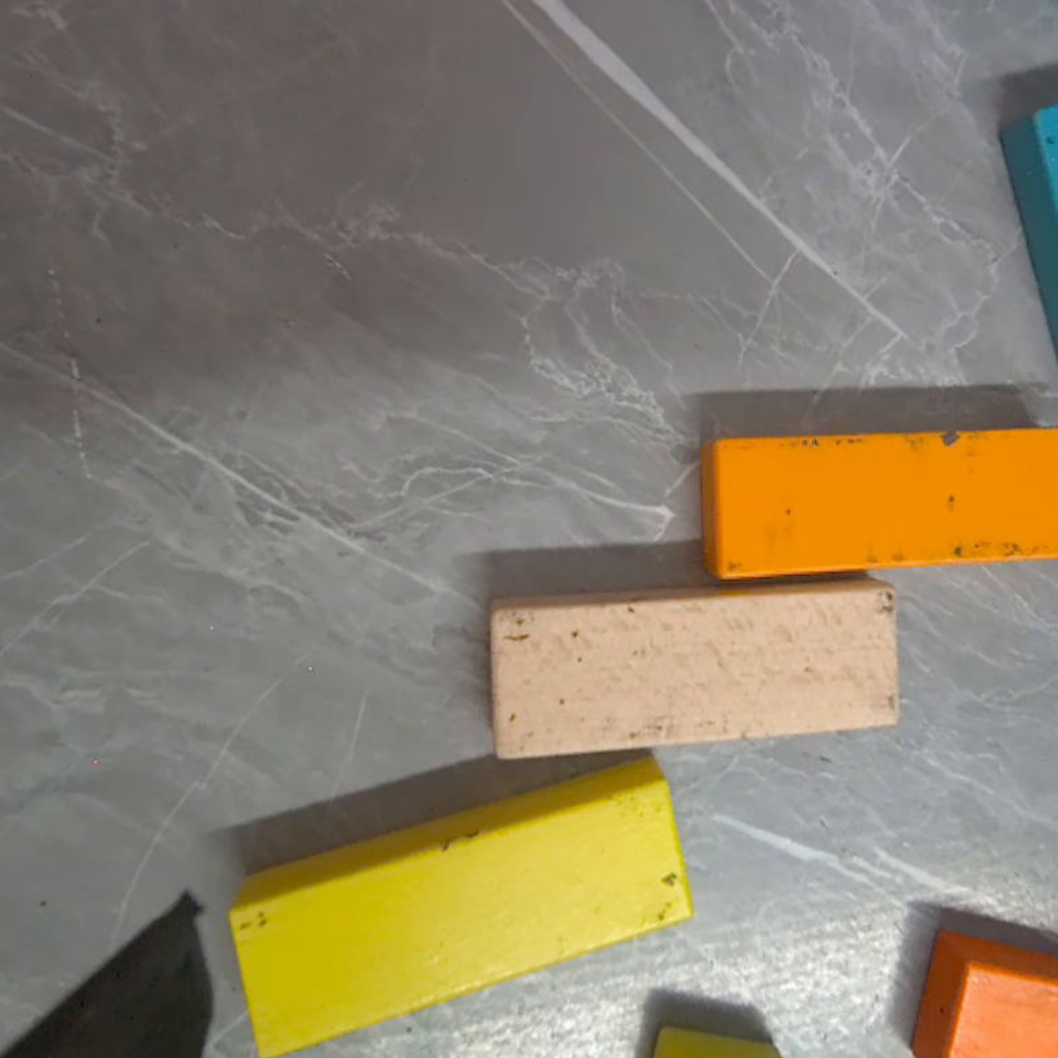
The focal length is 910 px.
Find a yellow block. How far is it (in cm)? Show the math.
Pixel: (385, 925)
Edge pixels: (243, 971), (679, 841)
Size in the image = sqrt((679 - 243)**2 + (971 - 841)**2) = 455 px
Real size ~ 8.7 cm
Distance = focal length * real size / size in the image = 910 * 8.7 / 455 = 17.4 cm
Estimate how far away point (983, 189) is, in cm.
22.2
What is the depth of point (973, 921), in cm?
21.8
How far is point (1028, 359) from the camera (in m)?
0.22
